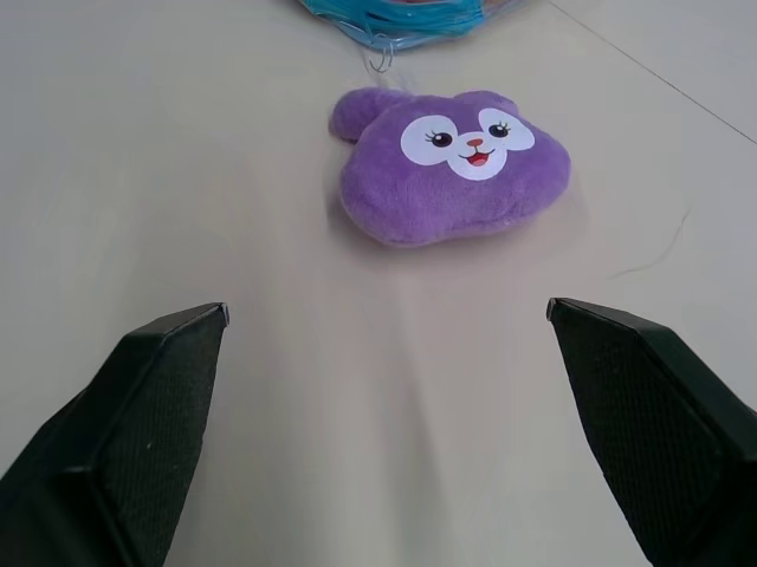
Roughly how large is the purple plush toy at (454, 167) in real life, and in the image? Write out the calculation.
Actual size ≈ 9.9 cm
Opposite edges: (344, 167), (569, 167)
Apparent size = 569 − 344 = 225 px
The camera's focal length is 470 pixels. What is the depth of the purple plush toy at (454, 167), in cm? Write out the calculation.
Distance from the camera = focal length × actual size ÷ apparent size = 470 × 9.9 ÷ 225 = 20.7 cm
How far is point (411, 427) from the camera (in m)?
0.181
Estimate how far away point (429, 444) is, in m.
0.177
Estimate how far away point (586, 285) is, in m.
0.222
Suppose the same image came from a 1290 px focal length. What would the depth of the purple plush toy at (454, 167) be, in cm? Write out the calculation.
Distance from the camera = focal length × actual size ÷ apparent size = 1290 × 9.9 ÷ 225 = 56.8 cm
